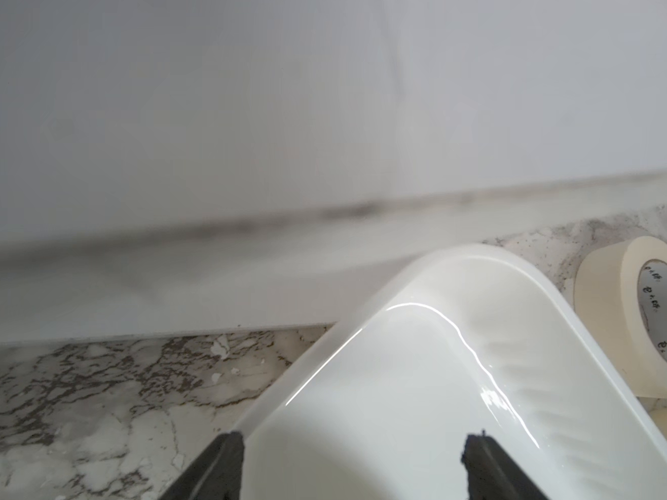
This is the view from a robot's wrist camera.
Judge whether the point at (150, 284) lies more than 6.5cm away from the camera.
yes
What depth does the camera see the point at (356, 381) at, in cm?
18.2cm
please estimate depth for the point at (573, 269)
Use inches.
10.8in
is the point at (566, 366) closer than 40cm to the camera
yes
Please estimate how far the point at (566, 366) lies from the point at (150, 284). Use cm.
20.1cm
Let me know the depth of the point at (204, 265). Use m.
0.158m
